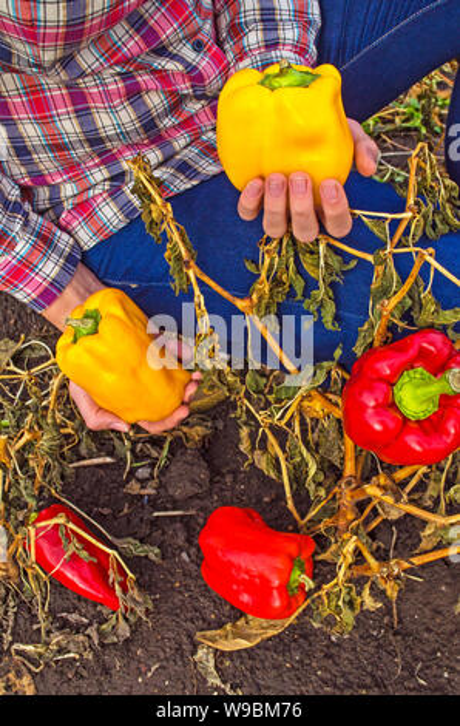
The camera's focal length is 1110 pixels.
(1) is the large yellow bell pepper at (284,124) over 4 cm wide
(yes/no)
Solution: yes
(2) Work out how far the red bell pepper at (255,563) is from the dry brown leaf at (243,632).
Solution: Somewhere around 6.4 cm.
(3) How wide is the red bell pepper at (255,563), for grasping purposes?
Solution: Approximately 6.7 cm.
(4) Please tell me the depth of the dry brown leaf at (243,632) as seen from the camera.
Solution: 87.7 cm or so.
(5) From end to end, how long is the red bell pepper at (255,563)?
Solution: close to 9.6 cm
